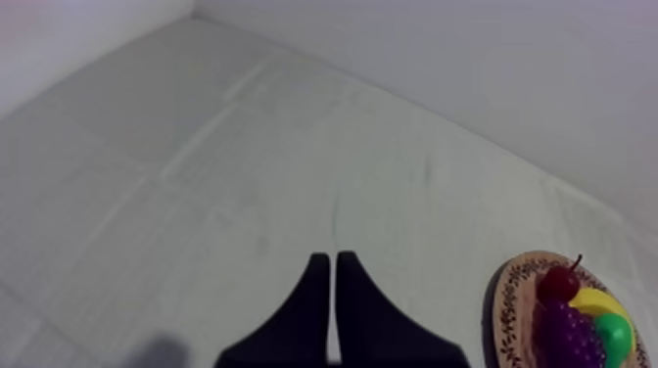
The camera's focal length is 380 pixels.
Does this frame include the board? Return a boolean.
true
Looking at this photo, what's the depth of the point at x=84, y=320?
roughly 0.241 m
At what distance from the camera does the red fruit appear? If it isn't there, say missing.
roughly 0.357 m
